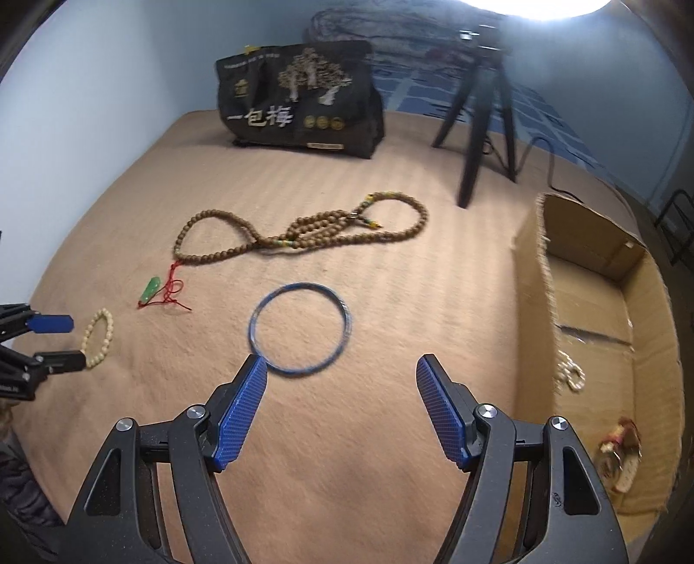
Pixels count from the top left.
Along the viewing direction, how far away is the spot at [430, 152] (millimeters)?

about 307 mm

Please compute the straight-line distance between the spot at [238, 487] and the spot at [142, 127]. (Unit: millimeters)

about 640 mm

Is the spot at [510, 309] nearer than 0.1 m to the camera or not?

no

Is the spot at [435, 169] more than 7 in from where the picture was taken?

yes

